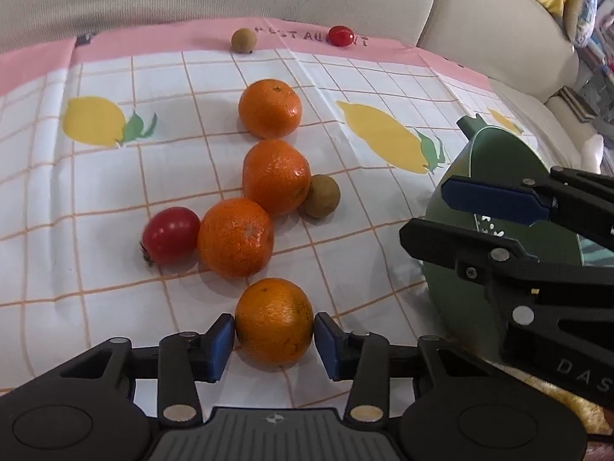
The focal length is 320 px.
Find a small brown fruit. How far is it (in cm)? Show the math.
Position in the image: (320, 195)
Opposite edges: (313, 219), (331, 177)
Apparent size = sqrt((331 - 313)**2 + (219 - 177)**2) = 46 px
Physical size ~ 3.1 cm
Depth = focal length * physical size / apparent size = 320 * 3.1 / 46 = 21.6 cm
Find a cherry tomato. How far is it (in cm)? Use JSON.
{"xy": [170, 236], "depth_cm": 16.3}
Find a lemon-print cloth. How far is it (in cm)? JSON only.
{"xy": [39, 215], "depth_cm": 16.1}
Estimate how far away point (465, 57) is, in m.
0.50
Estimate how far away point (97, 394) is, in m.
0.06
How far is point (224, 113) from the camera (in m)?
0.23
